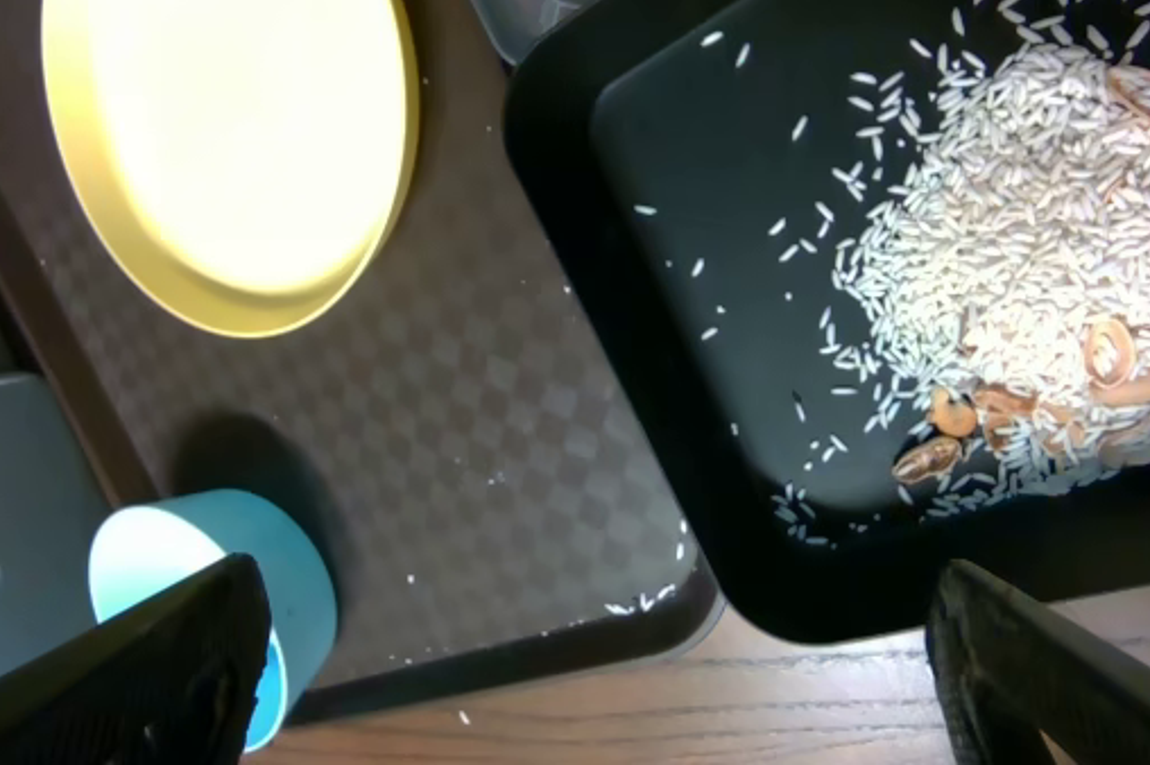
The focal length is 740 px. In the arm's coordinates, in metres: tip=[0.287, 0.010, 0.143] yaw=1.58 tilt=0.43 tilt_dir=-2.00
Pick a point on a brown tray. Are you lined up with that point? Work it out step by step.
Brown tray: at (426, 422)
Going straight down, the gripper lands at: (779, 354)
Gap right in the image ≈ -0.137 m
Gap up in the image ≈ -0.042 m
Image right, in the arm's axes = (cos(yaw), sin(yaw)) = (cos(1.58), sin(1.58)) = (-0.009, 1.000)
Image up, in the arm's axes = (-sin(yaw), cos(yaw)) = (-1.000, -0.009)
Move = gap right · image right + gap up · image up = -0.137 · (-0.009, 1.000) + (-0.042) · (-1.000, -0.009) = (0.043, -0.137) m
Target = tip + move = (0.287, 0.010) + (0.043, -0.137) = (0.330, -0.127) m
Length of the move = √(0.043² + (-0.137)²) = 0.144 m
Lined up (within 0.02 m)? 0.144 ≥ 0.02, so no
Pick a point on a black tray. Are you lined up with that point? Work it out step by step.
Black tray: at (644, 123)
Going straight down, the gripper lands at: (779, 354)
Gap right in the image ≈ -0.046 m
Gap up in the image ≈ 0.071 m
Image right, in the arm's axes = (cos(yaw), sin(yaw)) = (cos(1.58), sin(1.58)) = (-0.009, 1.000)
Image up, in the arm's axes = (-sin(yaw), cos(yaw)) = (-1.000, -0.009)
Move = gap right · image right + gap up · image up = -0.046 · (-0.009, 1.000) + 0.071 · (-1.000, -0.009) = (-0.071, -0.047) m
Target = tip + move = (0.287, 0.010) + (-0.071, -0.047) = (0.216, -0.037) m
Length of the move = √((-0.071)² + (-0.047)²) = 0.085 m
Lined up (within 0.02 m)? 0.085 ≥ 0.02, so no
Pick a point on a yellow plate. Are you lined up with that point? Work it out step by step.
Yellow plate: at (229, 53)
Going straight down, the gripper lands at: (779, 354)
Gap right in the image ≈ -0.219 m
Gap up in the image ≈ 0.101 m
Image right, in the arm's axes = (cos(yaw), sin(yaw)) = (cos(1.58), sin(1.58)) = (-0.009, 1.000)
Image up, in the arm's axes = (-sin(yaw), cos(yaw)) = (-1.000, -0.009)
Move = gap right · image right + gap up · image up = -0.219 · (-0.009, 1.000) + 0.101 · (-1.000, -0.009) = (-0.099, -0.220) m
Target = tip + move = (0.287, 0.010) + (-0.099, -0.220) = (0.188, -0.210) m
Length of the move = √((-0.099)² + (-0.220)²) = 0.241 m
Lined up (within 0.02 m)? 0.241 ≥ 0.02, so no
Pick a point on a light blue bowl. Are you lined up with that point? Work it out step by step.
Light blue bowl: at (159, 539)
Going straight down, the gripper lands at: (779, 354)
Gap right in the image ≈ -0.252 m
Gap up in the image ≈ -0.100 m
Image right, in the arm's axes = (cos(yaw), sin(yaw)) = (cos(1.58), sin(1.58)) = (-0.009, 1.000)
Image up, in the arm's axes = (-sin(yaw), cos(yaw)) = (-1.000, -0.009)
Move = gap right · image right + gap up · image up = -0.252 · (-0.009, 1.000) + (-0.100) · (-1.000, -0.009) = (0.102, -0.251) m
Target = tip + move = (0.287, 0.010) + (0.102, -0.251) = (0.389, -0.241) m
Length of the move = √(0.102² + (-0.251)²) = 0.271 m
Lined up (within 0.02 m)? 0.271 ≥ 0.02, so no
